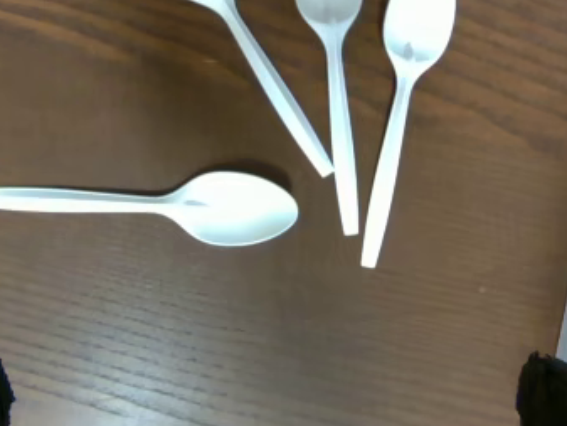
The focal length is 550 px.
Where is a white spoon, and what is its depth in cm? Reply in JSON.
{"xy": [233, 209], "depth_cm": 28.1}
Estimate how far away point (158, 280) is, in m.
0.285
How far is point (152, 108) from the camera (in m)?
0.286
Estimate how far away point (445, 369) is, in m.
0.299
